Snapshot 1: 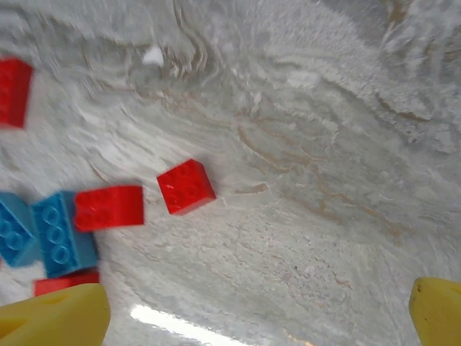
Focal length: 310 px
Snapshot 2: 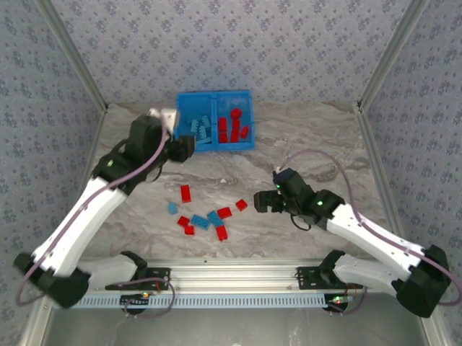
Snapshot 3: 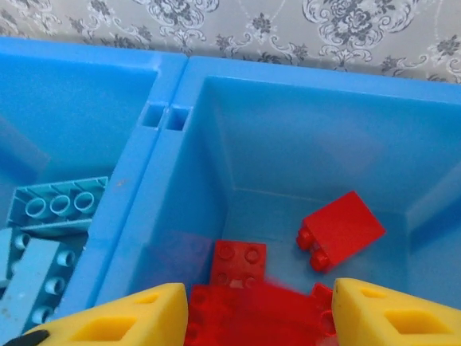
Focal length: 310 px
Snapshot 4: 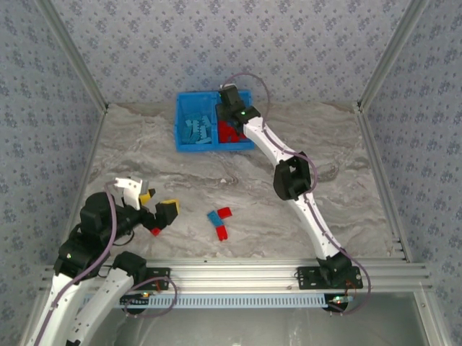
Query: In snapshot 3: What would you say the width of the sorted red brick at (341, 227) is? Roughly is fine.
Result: Around 3 cm
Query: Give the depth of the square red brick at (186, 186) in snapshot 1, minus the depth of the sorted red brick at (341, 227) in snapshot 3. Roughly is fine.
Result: 4 cm
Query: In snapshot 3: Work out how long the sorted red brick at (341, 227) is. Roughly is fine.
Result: Around 5 cm
